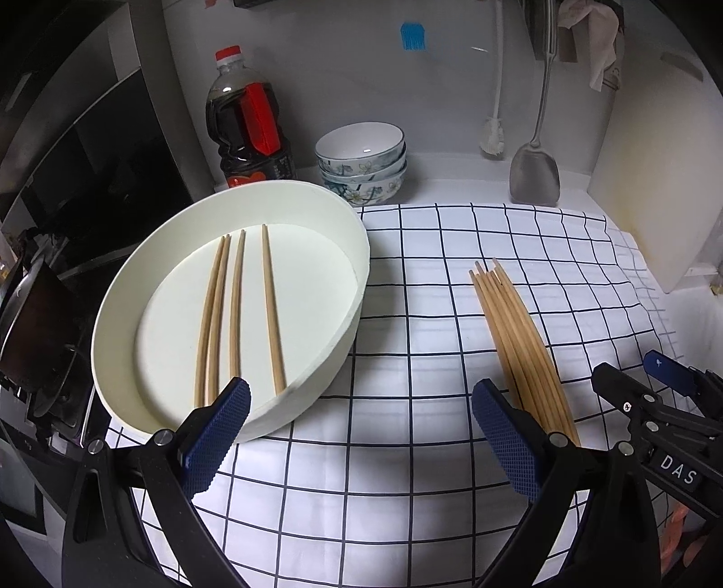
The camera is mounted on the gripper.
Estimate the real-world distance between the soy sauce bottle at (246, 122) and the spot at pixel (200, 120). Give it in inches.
5.9 inches
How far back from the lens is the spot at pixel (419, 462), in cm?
17.8 centimeters
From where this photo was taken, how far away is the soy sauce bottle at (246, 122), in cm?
26.5 centimeters
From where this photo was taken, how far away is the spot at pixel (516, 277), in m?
0.276 meters
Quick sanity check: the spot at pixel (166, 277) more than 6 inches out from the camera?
yes
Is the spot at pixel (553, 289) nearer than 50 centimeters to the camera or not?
yes
